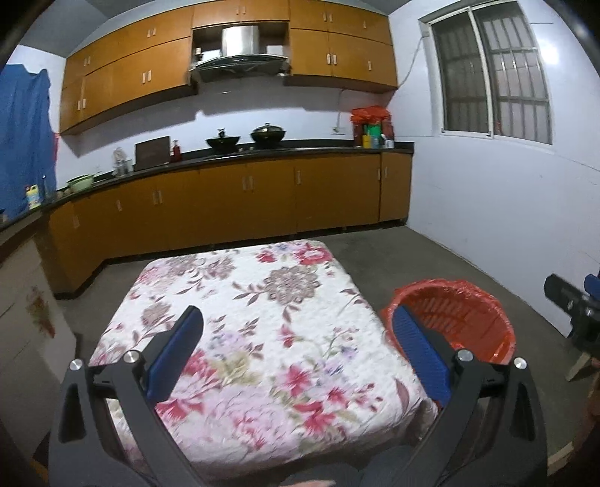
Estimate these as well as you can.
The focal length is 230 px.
distance from camera to the surface at x=256, y=97? Around 1.93 m.
Say which is more distant from the camera: the surface at x=260, y=71 or the surface at x=301, y=407. The surface at x=260, y=71 is the more distant one.
Quick one: the surface at x=230, y=304 nearer the lens than the surface at x=360, y=93? yes
